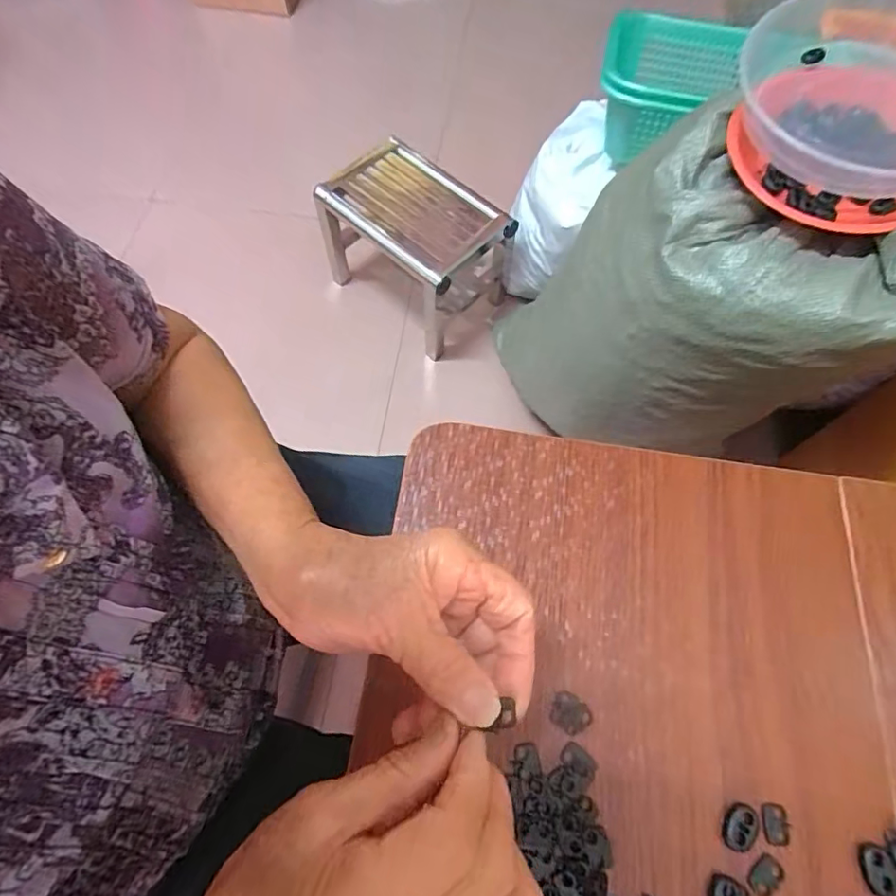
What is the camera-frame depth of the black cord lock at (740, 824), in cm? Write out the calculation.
Edge pixels: (741, 802), (741, 853)
Physical span across the view ~ 2.6 cm
Apparent span = 853 - 802 = 51 px
Focal length ~ 540 px
Distance from the camera = focal length * physical span / apparent span = 540 * 2.6 / 51 = 27.5 cm
